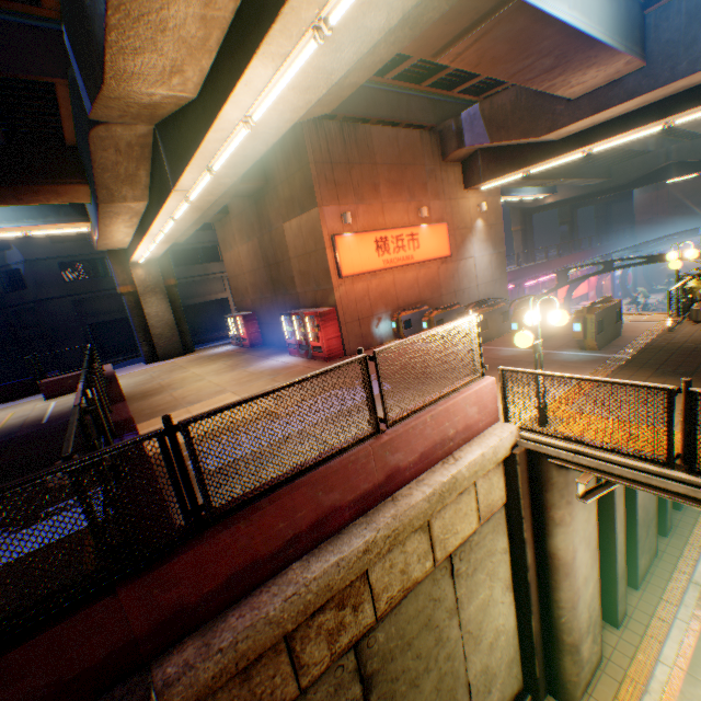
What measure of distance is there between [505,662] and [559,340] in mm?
8476

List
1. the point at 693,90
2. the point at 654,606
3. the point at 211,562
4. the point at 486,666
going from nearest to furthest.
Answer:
the point at 211,562 < the point at 486,666 < the point at 654,606 < the point at 693,90

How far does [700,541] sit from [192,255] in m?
37.7

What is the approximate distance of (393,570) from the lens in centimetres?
492

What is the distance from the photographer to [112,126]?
28.0 feet

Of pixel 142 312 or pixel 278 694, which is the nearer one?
pixel 278 694

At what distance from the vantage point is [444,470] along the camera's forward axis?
17.8ft

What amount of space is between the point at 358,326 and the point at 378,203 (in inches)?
207

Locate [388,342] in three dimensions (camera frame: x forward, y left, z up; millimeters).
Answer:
(15391, -1659, 361)

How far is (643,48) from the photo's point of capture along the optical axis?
10453mm

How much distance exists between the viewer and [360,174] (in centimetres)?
1406

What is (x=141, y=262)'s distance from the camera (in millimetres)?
20578

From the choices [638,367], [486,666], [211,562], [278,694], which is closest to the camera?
[211,562]

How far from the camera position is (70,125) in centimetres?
1045

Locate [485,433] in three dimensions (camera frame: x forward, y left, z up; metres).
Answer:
(6.27, -2.42, -1.48)

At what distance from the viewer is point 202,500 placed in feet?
19.7

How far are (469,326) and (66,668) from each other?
6.44 metres

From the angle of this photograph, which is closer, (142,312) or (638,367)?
(638,367)

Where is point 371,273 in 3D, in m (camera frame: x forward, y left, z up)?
(14.73, -0.90, 3.25)

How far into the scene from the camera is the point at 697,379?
6.88 m

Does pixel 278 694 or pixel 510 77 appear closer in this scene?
pixel 278 694

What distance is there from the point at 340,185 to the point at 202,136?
7.59 metres

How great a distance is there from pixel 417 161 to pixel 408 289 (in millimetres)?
5778
